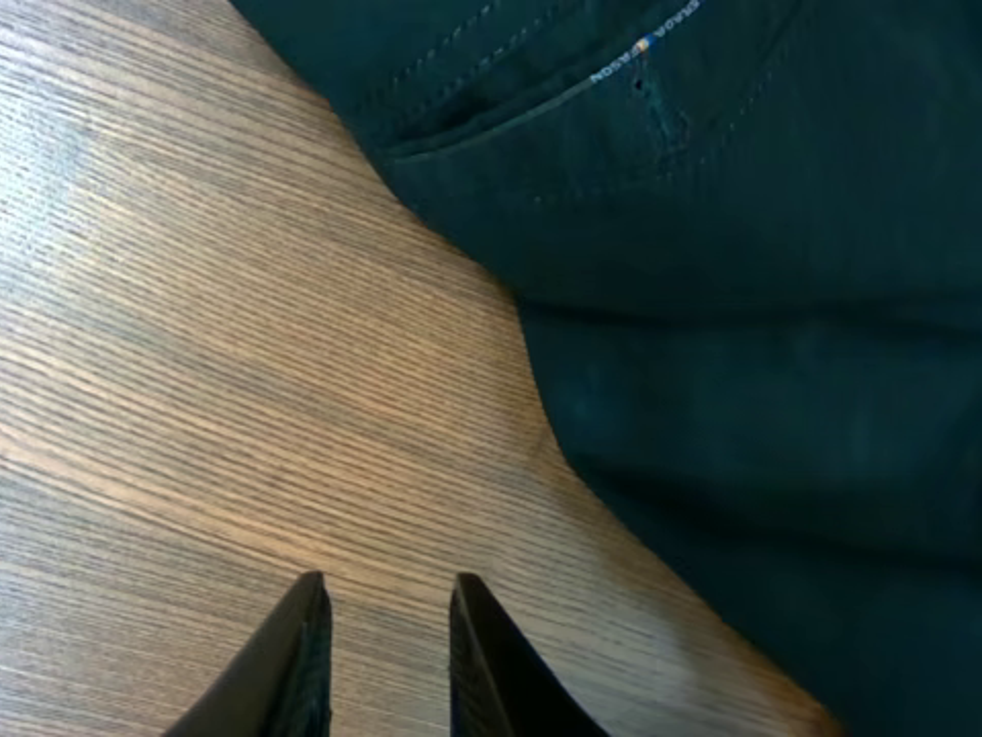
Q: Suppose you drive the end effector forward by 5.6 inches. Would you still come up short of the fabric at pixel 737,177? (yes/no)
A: No.
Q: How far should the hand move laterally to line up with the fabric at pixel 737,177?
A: For the fingers to line up with the fabric at pixel 737,177, the hand should shift 0.07 meters right.
